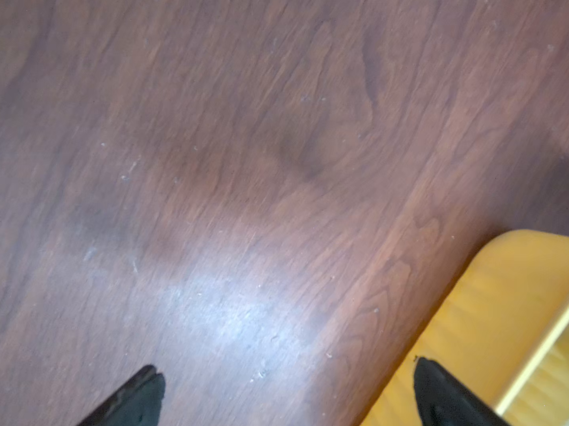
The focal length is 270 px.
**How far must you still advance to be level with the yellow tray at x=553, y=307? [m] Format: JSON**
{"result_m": 0.035}

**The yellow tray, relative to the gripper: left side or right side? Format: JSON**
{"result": "right"}

